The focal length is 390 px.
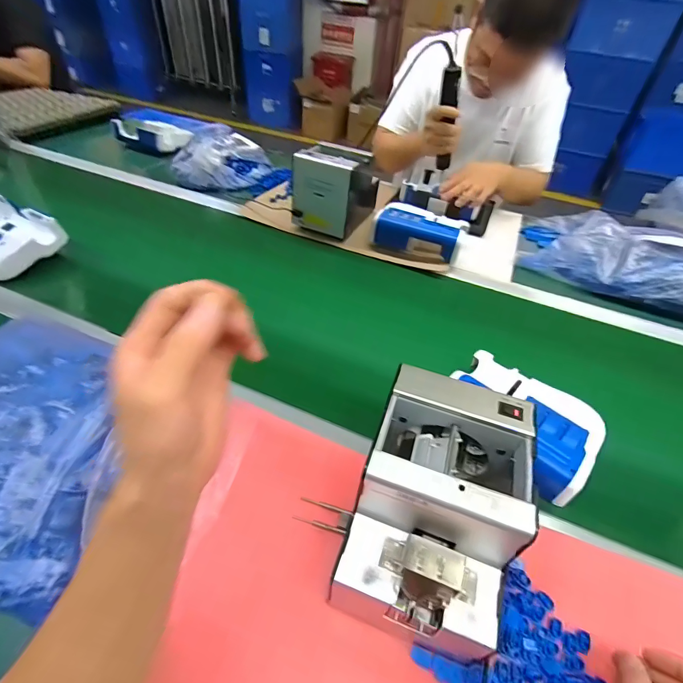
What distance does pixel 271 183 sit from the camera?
96.5 cm

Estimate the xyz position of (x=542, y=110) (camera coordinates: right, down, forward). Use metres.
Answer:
(0.494, -0.568, 0.953)

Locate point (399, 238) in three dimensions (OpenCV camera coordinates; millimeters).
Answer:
(114, -205, 766)

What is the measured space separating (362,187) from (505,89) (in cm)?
42.4

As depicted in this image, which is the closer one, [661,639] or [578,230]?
[661,639]

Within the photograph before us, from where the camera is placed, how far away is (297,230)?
828mm

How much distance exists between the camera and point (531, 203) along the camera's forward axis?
1.024 meters

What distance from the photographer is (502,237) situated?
0.879 metres

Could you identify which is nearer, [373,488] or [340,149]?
[373,488]

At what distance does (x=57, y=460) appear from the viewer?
38.0cm

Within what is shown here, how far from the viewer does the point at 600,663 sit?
321mm

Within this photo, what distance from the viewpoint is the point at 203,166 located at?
0.901 meters

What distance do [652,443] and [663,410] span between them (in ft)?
0.385

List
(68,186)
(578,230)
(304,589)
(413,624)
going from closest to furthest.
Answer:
(413,624)
(304,589)
(578,230)
(68,186)

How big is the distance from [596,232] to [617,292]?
132mm

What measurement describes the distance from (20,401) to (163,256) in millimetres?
981

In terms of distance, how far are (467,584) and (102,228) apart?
134.9 cm

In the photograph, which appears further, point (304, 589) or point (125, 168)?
point (125, 168)

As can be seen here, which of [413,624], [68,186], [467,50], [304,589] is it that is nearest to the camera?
[413,624]

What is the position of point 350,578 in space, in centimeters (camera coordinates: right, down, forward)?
(0.7, 17.8, 29.1)

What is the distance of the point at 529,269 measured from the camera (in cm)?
79.3

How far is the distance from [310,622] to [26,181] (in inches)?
50.12

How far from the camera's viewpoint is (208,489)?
389 millimetres
